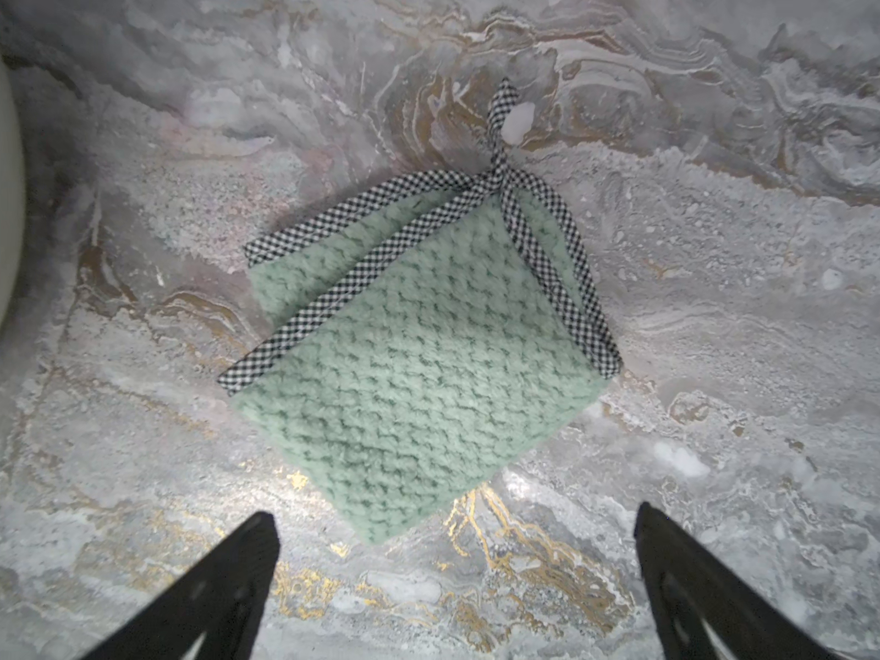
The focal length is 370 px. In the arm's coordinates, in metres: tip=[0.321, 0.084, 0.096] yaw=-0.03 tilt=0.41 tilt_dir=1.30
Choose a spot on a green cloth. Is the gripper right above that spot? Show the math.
Green cloth: at (445, 372)
Where the gripper would land: (447, 433)
Offset right in the image ≈ -0.002 m
Offset up in the image ≈ 0.027 m
Image right, in the arm's axes = (cos(yaw), sin(yaw)) = (cos(-0.03), sin(-0.03)) = (1.000, -0.030)
Image up, in the arm's axes = (-sin(yaw), cos(yaw)) = (0.030, 1.000)
Move = offset right × image right + offset up × image up = -0.002 × (1.000, -0.030) + 0.027 × (0.030, 1.000) = (-0.001, 0.027) m
Goal = tip + move = (0.321, 0.084) + (-0.001, 0.027) = (0.320, 0.111) m
Length of the move = √((-0.001)² + 0.027²) = 0.027 m
Lined up (within 0.02 m)? 0.027 ≥ 0.02, so no
